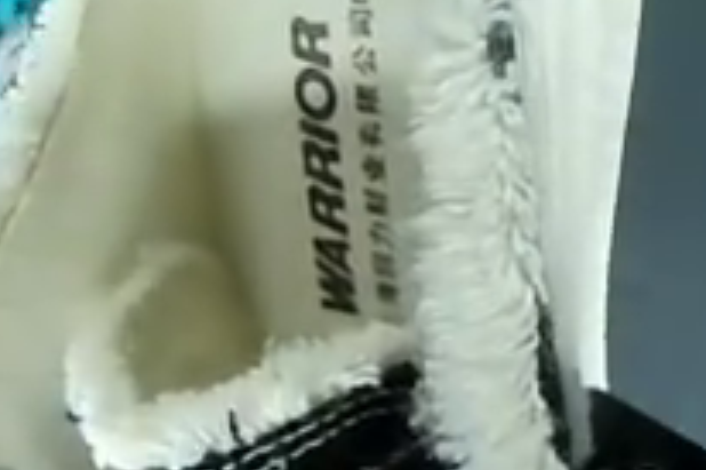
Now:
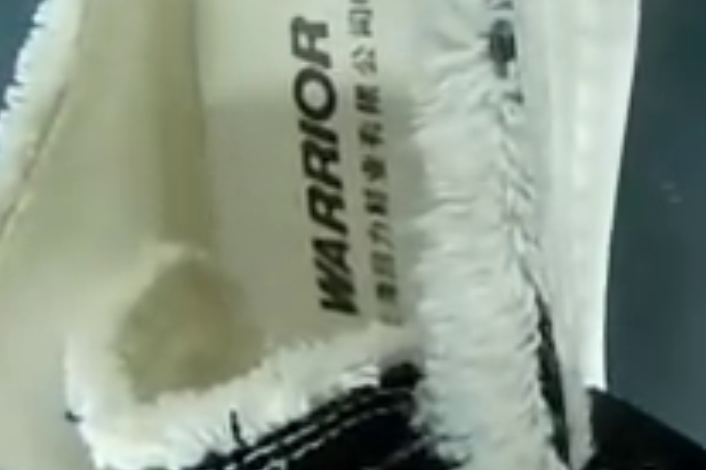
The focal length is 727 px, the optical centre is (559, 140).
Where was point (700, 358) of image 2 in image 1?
out of view
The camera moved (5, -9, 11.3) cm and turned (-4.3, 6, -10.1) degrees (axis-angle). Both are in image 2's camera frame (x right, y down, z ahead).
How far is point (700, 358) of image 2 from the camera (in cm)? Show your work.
Same point in image 1: out of view, so can't triangulate
Depth by eye: about 19.9 cm
